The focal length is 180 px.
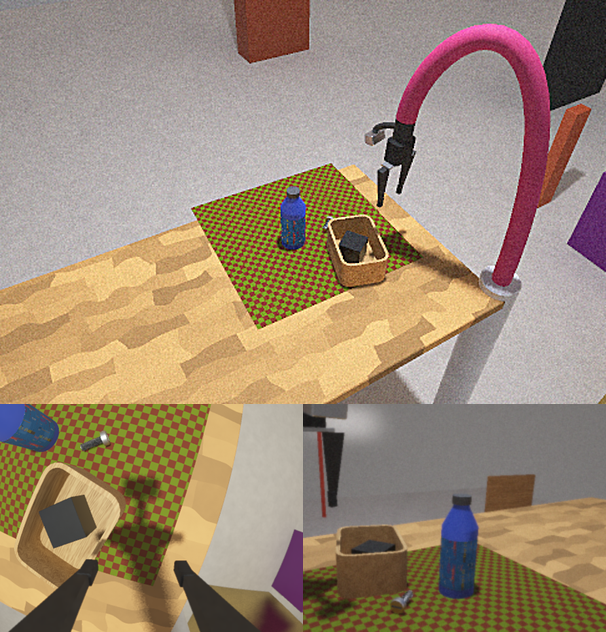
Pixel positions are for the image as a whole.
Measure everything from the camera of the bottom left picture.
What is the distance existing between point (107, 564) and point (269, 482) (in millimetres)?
1238

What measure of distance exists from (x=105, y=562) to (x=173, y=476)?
0.175 m

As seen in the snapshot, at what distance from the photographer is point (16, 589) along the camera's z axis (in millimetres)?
279

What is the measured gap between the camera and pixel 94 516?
0.843 feet

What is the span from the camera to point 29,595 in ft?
0.927

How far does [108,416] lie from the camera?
0.765 ft

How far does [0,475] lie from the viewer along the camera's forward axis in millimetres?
235

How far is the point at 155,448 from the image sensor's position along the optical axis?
0.247 metres

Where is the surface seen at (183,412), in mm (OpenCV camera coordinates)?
(52, -164, 238)

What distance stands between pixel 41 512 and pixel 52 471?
0.056m

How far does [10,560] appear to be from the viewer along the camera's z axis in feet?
0.876

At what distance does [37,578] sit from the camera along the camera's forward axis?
276 millimetres

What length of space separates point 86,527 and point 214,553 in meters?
1.049

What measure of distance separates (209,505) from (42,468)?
0.914ft

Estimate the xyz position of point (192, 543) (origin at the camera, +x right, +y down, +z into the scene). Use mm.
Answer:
(67, 40, 277)

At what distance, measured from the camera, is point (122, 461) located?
24.8 centimetres

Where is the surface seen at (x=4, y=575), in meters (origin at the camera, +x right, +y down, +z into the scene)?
(-0.318, 0.125, 0.272)
